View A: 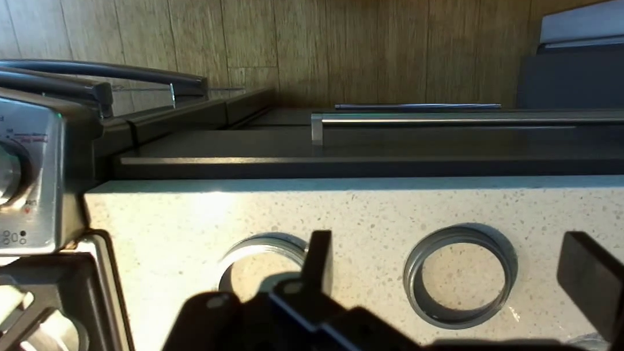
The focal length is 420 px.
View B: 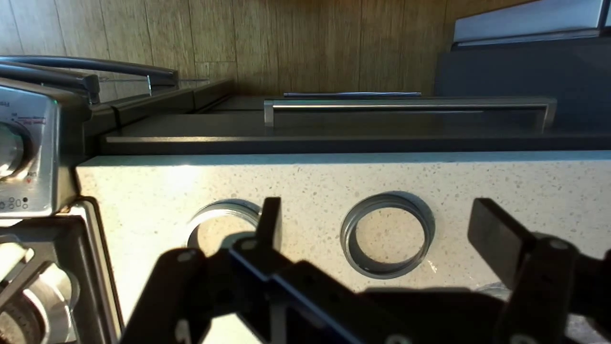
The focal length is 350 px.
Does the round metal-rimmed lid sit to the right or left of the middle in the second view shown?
right

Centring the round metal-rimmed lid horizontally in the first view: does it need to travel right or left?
left

